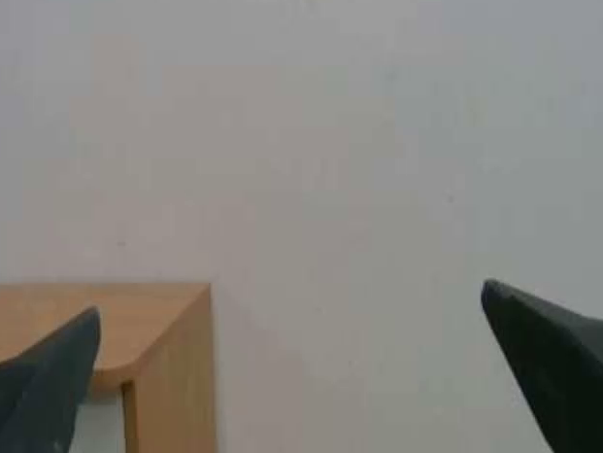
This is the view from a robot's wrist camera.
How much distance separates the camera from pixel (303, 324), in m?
0.759 m

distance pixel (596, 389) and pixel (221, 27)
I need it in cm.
70.0 cm

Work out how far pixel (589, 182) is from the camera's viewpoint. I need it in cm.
72.5 cm

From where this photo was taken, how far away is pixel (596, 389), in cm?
9.0 cm

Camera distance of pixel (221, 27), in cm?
72.1 cm

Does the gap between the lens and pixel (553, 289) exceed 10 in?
yes

